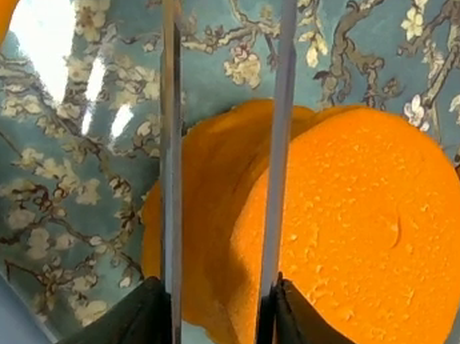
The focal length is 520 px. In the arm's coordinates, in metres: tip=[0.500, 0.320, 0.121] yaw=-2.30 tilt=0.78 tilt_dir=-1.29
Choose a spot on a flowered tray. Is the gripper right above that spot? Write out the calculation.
Flowered tray: pixel (424, 35)
Going straight down, the gripper lands at: (125, 219)
Gap right in the image ~ 0.163 m
Gap up in the image ~ 0.086 m
Image right, in the arm's axes = (cos(yaw), sin(yaw)) = (cos(-2.30), sin(-2.30)) = (-0.666, -0.746)
Image up, in the arm's axes = (-sin(yaw), cos(yaw)) = (0.746, -0.666)
Move = gap right * image right + gap up * image up = 0.163 * (-0.666, -0.746) + 0.086 * (0.746, -0.666) = (-0.044, -0.179) m
Goal = tip + move = (0.500, 0.320) + (-0.044, -0.179) = (0.456, 0.141) m
Length of the move = sqrt((-0.044)**2 + (-0.179)**2) = 0.184 m
Lined up (within 0.02 m)? 0.184 >= 0.02, so no
